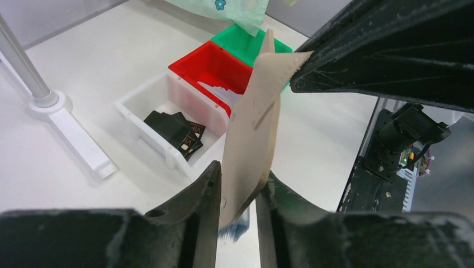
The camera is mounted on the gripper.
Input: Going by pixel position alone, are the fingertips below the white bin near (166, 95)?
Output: Yes.
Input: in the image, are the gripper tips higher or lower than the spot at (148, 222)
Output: Higher.
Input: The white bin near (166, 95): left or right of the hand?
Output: Left.
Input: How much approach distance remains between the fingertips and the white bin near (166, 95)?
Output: Roughly 0.288 m.
